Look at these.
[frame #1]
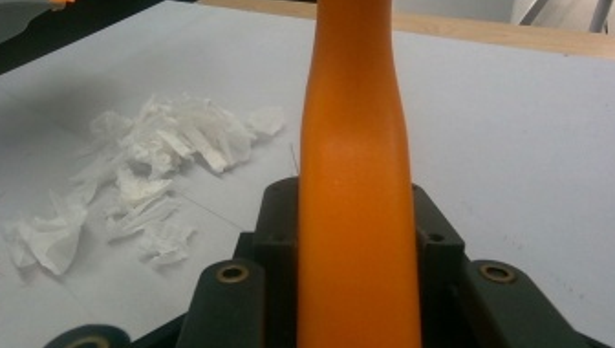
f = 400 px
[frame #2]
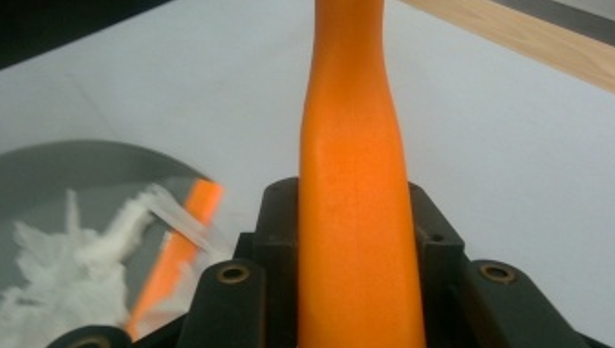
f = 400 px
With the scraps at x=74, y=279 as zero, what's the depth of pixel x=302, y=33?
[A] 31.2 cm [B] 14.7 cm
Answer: B
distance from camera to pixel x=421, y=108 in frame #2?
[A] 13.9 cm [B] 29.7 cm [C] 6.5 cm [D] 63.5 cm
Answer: B
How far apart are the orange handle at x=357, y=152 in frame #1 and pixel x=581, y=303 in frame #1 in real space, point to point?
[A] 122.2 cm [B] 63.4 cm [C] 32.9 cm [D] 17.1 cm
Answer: D
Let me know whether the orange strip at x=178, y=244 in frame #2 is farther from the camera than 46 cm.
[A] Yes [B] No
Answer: B
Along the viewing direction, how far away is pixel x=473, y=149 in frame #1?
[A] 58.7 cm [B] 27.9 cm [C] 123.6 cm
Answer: B
